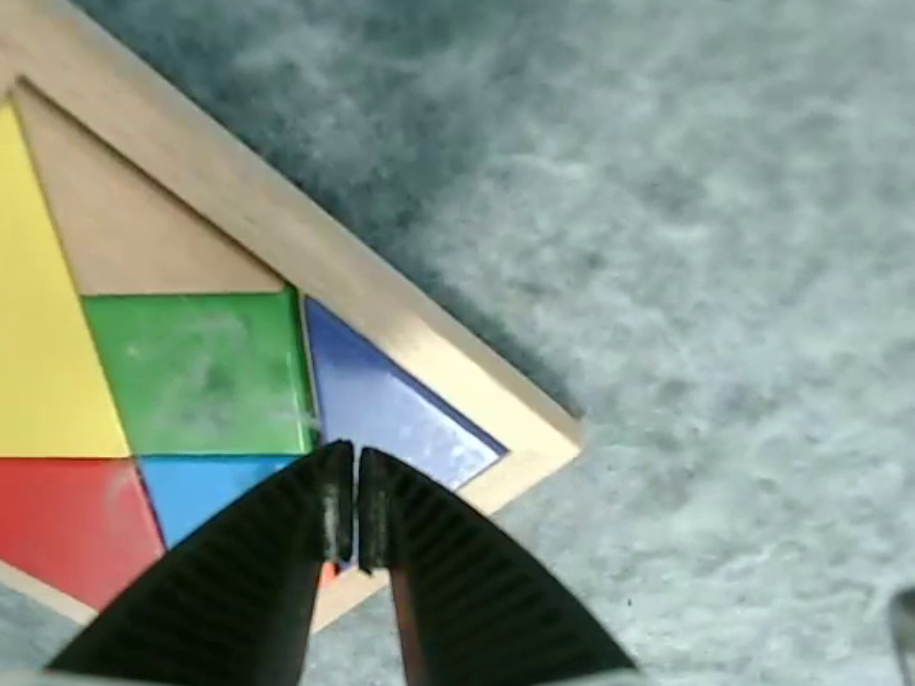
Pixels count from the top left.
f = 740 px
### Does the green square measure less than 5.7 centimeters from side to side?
yes

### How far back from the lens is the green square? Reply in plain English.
Depth: 13.4 centimeters.

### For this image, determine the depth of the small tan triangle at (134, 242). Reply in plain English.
The small tan triangle at (134, 242) sits about 12.2 centimeters away.

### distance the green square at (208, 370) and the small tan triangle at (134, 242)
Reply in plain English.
roughly 2.7 centimeters

